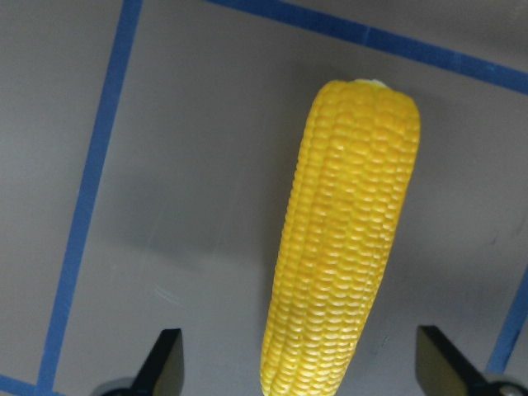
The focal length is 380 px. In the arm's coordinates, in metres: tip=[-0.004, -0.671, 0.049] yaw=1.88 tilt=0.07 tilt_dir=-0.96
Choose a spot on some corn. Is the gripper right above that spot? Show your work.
Corn: at (361, 132)
Where the gripper would land: (295, 331)
Gap right in the image ≈ 0.026 m
Gap up in the image ≈ 0.084 m
Image right, in the arm's axes = (cos(yaw), sin(yaw)) = (cos(1.88), sin(1.88)) = (-0.304, 0.953)
Image up, in the arm's axes = (-sin(yaw), cos(yaw)) = (-0.953, -0.304)
Move = gap right × image right + gap up × image up = 0.026 × (-0.304, 0.953) + 0.084 × (-0.953, -0.304) = (-0.088, -0.001) m
Goal = tip + move = (-0.004, -0.671) + (-0.088, -0.001) = (-0.092, -0.672) m
Distance to move = √((-0.088)² + (-0.001)²) = 0.088 m
Lined up (within 0.02 m)? 0.088 ≥ 0.02, so no
